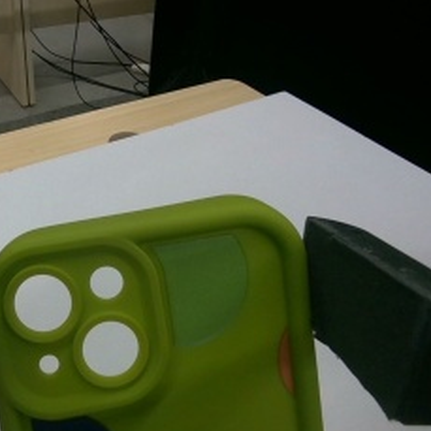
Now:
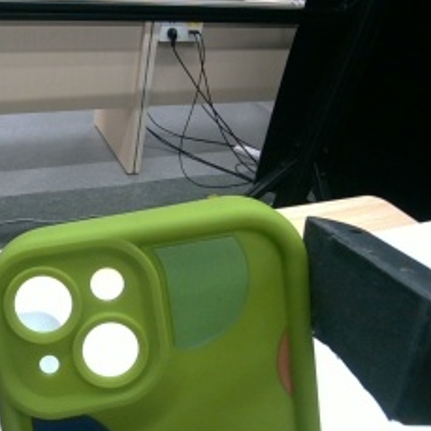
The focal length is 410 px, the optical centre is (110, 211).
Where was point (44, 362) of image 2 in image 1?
moved
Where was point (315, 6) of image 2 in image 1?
out of view
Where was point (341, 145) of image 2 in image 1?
[224, 47]
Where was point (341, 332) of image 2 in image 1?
on the gripper
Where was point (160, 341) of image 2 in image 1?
moved
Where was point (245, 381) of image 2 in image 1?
moved
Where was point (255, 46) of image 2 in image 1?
out of view
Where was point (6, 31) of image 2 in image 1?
out of view
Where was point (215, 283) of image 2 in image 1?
moved
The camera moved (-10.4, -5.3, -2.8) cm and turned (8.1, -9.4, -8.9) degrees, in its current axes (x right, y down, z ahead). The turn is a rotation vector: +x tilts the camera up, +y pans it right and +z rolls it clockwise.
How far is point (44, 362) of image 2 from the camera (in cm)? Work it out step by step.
Same point in image 1: it moved, so can't triangulate
Depth by eye ≈ 9.0 cm
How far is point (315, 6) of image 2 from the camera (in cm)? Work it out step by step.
Same point in image 1: out of view, so can't triangulate
Depth by eye ≈ 114.9 cm
